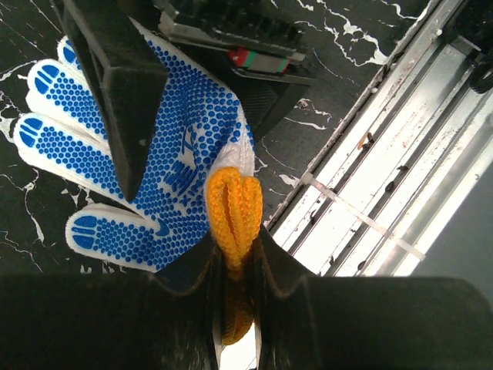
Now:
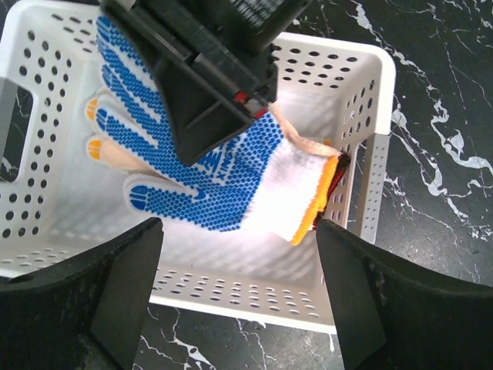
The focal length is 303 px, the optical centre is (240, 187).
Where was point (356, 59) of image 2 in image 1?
out of view
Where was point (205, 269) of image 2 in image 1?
out of view
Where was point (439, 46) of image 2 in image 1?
out of view
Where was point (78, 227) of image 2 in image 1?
out of view
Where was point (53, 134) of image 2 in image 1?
out of view
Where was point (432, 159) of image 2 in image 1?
out of view
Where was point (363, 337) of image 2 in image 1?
on the gripper
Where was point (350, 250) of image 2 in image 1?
on the gripper
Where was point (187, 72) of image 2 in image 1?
moved
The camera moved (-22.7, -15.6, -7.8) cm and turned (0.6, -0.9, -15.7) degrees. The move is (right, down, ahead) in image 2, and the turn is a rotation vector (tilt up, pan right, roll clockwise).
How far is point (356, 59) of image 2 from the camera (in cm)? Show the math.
In image 1: out of view, so can't triangulate
Depth by eye ~ 23.2 cm
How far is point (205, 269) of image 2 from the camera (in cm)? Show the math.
In image 1: out of view, so can't triangulate
Depth by eye ~ 29.3 cm
